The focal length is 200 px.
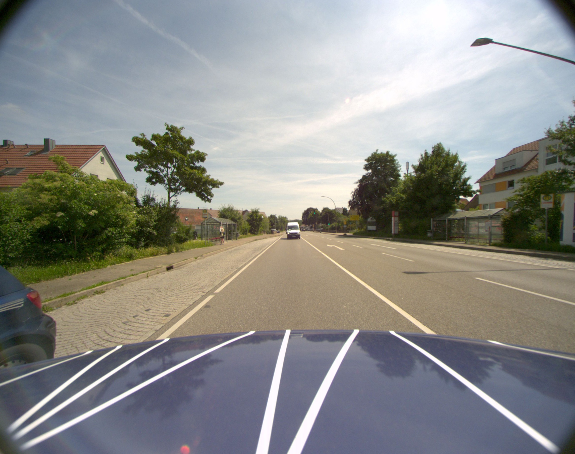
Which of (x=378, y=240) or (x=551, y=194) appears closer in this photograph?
(x=551, y=194)

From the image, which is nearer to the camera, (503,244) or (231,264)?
(231,264)

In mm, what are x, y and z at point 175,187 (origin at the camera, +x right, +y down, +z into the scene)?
(-7346, -2704, 13120)

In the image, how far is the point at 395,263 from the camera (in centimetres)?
916

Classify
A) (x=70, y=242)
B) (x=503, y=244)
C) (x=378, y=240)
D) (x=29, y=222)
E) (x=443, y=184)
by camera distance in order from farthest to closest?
1. (x=378, y=240)
2. (x=443, y=184)
3. (x=503, y=244)
4. (x=70, y=242)
5. (x=29, y=222)

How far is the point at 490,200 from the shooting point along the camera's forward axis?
30225mm

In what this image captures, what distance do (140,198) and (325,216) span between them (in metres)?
69.9

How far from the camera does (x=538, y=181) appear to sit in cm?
1229

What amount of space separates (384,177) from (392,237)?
45.8 feet

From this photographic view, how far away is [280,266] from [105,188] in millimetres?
7922

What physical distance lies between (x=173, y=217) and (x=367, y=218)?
1333 inches

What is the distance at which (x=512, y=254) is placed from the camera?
36.6ft

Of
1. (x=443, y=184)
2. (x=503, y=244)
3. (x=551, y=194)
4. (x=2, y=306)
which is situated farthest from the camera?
(x=443, y=184)

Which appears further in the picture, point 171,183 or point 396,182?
point 396,182

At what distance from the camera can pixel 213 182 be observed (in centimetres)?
1274

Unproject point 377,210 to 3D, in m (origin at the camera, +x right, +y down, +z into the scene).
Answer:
(14.01, -2.97, 32.05)

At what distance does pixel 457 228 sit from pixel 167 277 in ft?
80.2

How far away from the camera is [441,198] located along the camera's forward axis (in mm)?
20945

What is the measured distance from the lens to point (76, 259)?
284 inches

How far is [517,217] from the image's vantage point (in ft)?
44.2

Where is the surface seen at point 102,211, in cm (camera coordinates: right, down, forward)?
(-665, -65, 723)

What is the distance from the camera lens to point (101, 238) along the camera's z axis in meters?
7.79

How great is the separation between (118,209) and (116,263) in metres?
2.22
